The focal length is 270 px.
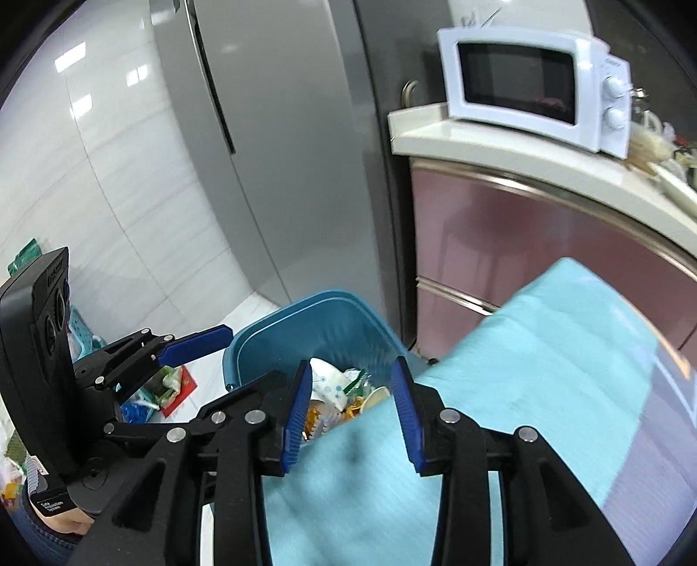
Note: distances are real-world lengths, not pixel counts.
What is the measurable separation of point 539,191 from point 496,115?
0.804 feet

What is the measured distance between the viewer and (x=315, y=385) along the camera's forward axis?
37.2cm

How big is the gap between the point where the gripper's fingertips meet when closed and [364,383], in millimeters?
291

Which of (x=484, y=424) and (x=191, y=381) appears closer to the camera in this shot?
(x=484, y=424)

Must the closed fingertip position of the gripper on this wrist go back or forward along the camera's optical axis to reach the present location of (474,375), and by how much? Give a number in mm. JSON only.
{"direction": "forward", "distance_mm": 57}

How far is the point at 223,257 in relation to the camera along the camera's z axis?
1269mm

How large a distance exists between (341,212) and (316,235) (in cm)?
14.2

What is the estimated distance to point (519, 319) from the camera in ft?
0.690

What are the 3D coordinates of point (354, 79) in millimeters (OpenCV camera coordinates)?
(9, -391, 351)

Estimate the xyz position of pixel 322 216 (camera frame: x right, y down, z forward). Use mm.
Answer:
(-67, -208, 636)

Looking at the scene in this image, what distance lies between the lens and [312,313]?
380 mm

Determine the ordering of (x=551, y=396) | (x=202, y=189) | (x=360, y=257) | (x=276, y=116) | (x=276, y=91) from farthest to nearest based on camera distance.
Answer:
(x=202, y=189) > (x=360, y=257) > (x=276, y=116) > (x=276, y=91) > (x=551, y=396)

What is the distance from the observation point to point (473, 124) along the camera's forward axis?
482 millimetres

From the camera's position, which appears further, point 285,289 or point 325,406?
point 285,289

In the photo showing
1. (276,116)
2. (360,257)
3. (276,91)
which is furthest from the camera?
(360,257)

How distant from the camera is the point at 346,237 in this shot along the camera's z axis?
635 millimetres

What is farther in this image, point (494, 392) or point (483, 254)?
point (483, 254)

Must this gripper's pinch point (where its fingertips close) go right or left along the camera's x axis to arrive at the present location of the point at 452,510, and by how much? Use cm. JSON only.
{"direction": "right", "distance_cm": 2.1}

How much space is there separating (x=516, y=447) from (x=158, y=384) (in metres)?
1.482

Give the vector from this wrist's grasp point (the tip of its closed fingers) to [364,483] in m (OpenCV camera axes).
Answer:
(0.009, 0.086, 0.018)

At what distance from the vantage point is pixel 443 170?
17.55 inches

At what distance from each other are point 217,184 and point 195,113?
0.315 m

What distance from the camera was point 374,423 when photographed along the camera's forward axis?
0.177 m

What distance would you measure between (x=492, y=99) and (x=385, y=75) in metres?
0.248

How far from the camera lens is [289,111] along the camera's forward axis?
0.457 m

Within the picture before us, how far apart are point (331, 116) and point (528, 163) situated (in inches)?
14.22

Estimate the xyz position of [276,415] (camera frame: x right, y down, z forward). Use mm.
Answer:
(-23, 37, 78)
